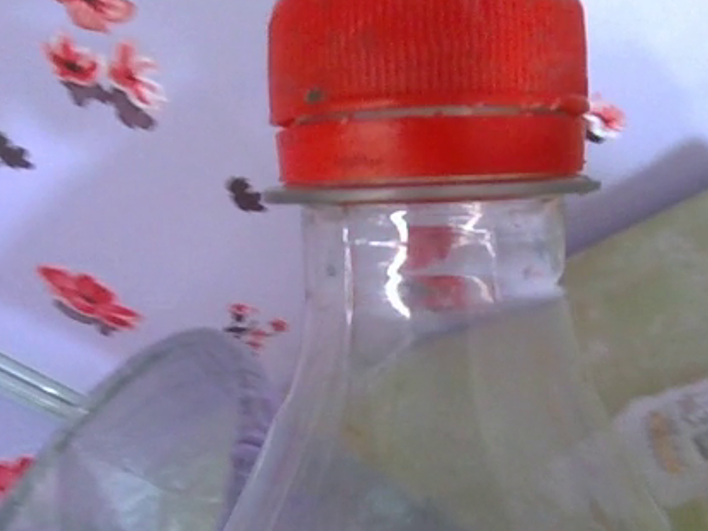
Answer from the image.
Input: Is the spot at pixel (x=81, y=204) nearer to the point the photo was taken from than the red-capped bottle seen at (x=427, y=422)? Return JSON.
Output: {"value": false}
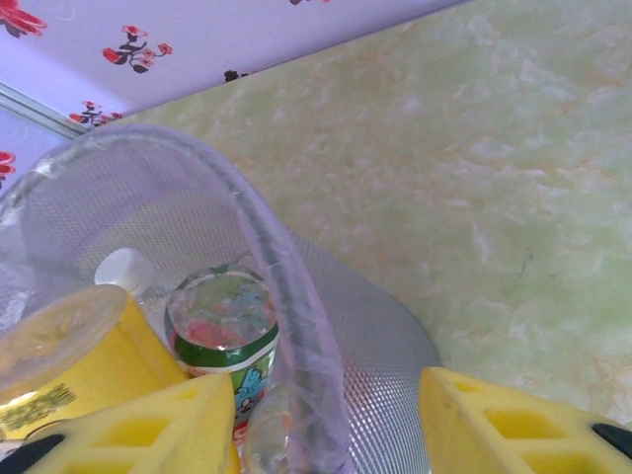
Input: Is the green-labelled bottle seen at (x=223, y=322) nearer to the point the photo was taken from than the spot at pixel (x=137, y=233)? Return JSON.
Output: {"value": true}
